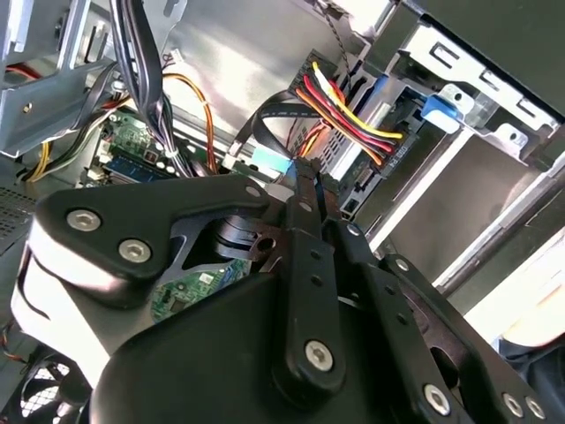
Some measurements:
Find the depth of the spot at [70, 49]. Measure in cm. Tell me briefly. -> The spot at [70, 49] sits 18.2 cm from the camera.
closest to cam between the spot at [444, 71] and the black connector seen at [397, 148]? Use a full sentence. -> Between the black connector seen at [397, 148] and the spot at [444, 71], the nearer to the camera turns out to be the spot at [444, 71].
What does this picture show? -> A black robotic gripper reaches into an open metal computer case with circuit boards and bundles of colored wires inside.
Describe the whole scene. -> The inside of an open metal computer case is seen from a camera mounted on a gripper, whose black fingers with silver screws fill the lower part of the view. Green circuit boards, black cables and a bundle of yellow, red and black wires are visible inside the case. Part of a fan can be seen in the lower left corner.
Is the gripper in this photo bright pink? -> No, it is mostly black.
